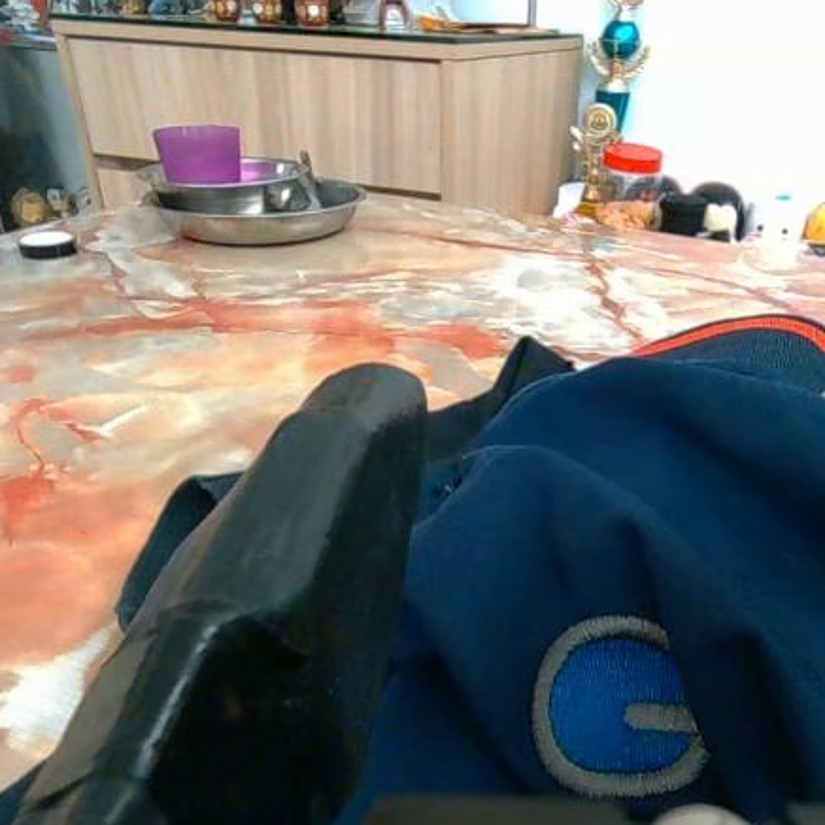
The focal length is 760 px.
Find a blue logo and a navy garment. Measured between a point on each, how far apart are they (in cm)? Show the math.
Blue logo: at (618, 735), depth ~ 11.3 cm
Navy garment: at (646, 555), depth ~ 11.7 cm
Difference in the image plane ~ 2.7 cm
Depth difference = 11.7 - 11.3 = 0.4 cm
Total distance = sqrt(difference in the image plane**2 + depth difference**2) = sqrt(2.7**2 + 0.4**2) = 2.7 cm
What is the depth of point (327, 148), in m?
0.967
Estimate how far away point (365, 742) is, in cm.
7.3
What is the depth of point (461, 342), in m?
0.456
